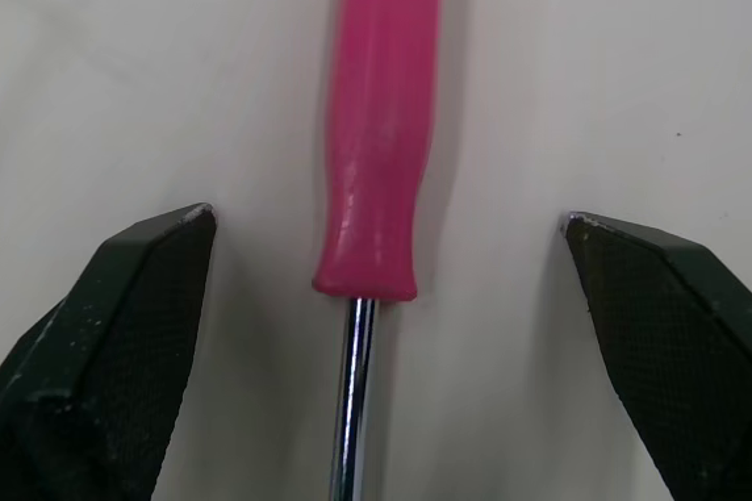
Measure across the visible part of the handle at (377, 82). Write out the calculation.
True size ≈ 1.9 cm
Edges: (331, 78), (436, 89)
Apparent size = √((436 - 331)² + (89 - 78)²) = 106 px
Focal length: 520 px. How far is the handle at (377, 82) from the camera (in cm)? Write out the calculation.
Depth = focal length · true size / apparent size = 520 · 1.9 / 106 = 9.3 cm
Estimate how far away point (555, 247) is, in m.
0.10
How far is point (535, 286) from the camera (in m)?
0.10
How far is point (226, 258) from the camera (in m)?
0.10
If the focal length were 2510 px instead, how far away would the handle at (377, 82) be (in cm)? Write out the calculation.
Depth = focal length · true size / apparent size = 2510 · 1.9 / 106 = 45.0 cm
